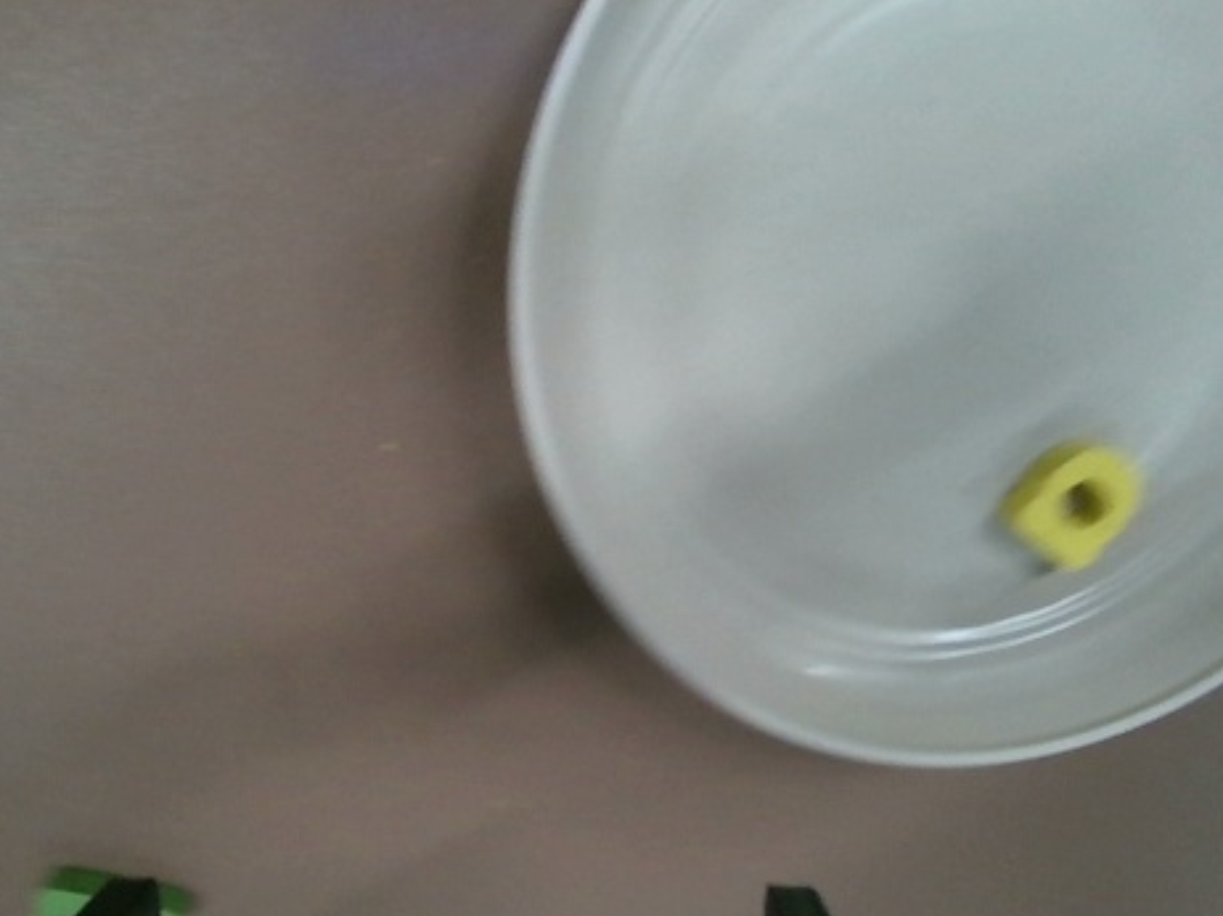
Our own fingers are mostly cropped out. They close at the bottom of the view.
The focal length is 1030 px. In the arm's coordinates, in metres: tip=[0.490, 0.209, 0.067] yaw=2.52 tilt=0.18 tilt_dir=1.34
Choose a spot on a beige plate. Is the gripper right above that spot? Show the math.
Beige plate: at (745, 242)
Where the gripper would land: (465, 704)
Gap right in the image ≈ 0.058 m
Gap up in the image ≈ 0.102 m
Image right, in the arm's axes = (cos(yaw), sin(yaw)) = (cos(2.52), sin(2.52)) = (-0.813, 0.582)
Image up, in the arm's axes = (-sin(yaw), cos(yaw)) = (-0.582, -0.813)
Move = gap right × image right + gap up × image up = 0.058 × (-0.813, 0.582) + 0.102 × (-0.582, -0.813) = (-0.107, -0.049) m
New position = tip + move = (0.490, 0.209) + (-0.107, -0.049) = (0.383, 0.160) m
Length of the move = √((-0.107)² + (-0.049)²) = 0.118 m
Lined up (within 0.02 m)? 0.118 ≥ 0.02, so no
